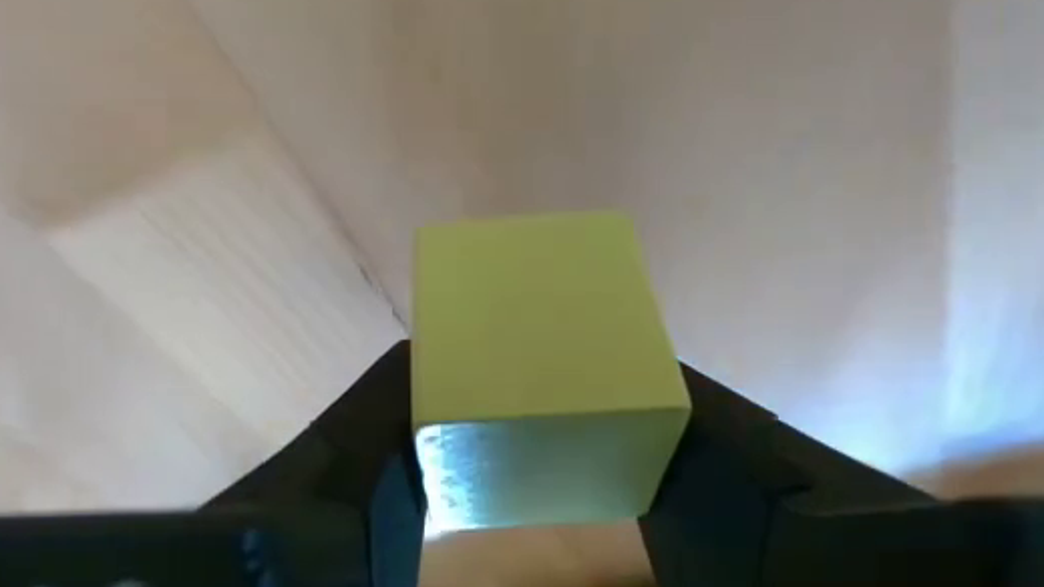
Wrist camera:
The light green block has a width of 3.0 centimeters.
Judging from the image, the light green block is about 4.3 centimeters long.
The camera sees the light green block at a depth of 7.4 centimeters.
